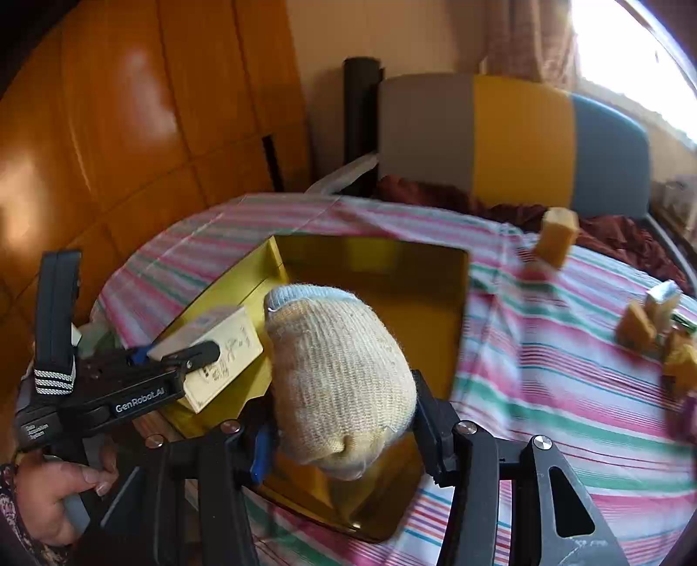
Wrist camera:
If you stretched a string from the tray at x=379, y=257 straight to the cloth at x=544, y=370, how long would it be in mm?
229
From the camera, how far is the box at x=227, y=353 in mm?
213
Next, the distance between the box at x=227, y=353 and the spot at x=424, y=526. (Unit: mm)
205
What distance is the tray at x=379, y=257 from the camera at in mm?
326
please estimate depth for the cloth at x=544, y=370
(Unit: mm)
196
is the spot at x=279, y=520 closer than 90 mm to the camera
No.
